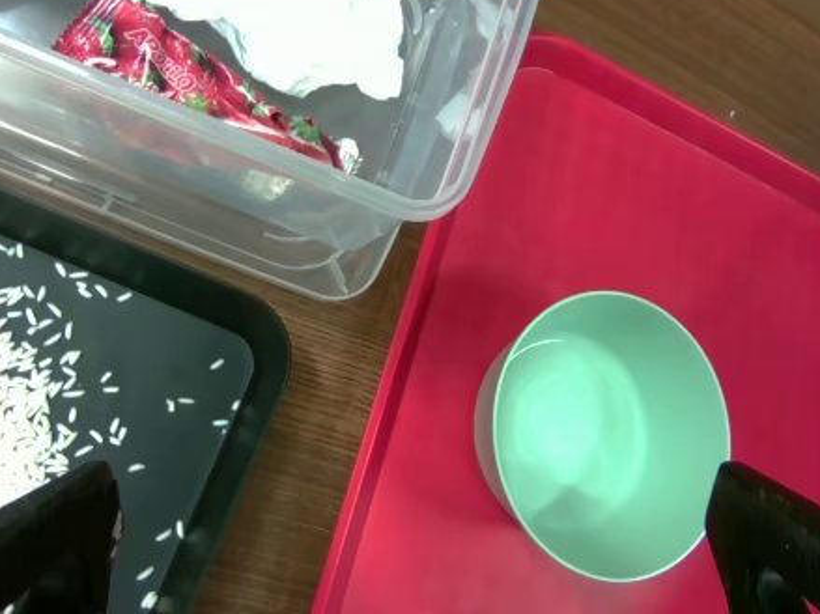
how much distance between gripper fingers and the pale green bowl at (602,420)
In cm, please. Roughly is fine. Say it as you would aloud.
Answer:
twenty-three centimetres
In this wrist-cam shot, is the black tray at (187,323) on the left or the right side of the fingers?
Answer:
left
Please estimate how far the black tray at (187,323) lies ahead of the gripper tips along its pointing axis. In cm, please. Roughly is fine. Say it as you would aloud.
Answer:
fifteen centimetres
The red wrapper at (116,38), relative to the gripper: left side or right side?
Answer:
left
